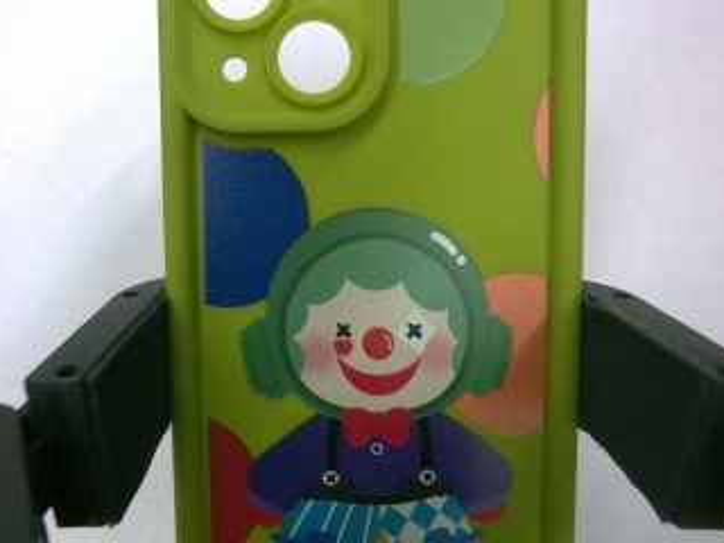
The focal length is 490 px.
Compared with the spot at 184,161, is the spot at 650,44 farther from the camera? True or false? true
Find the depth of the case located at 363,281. 8.0 cm
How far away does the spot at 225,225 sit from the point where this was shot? 8.0 cm
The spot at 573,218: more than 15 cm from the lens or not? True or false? false
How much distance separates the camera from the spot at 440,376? 8.2 cm
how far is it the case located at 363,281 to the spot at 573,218 3.6 cm
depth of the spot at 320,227 8.0 cm
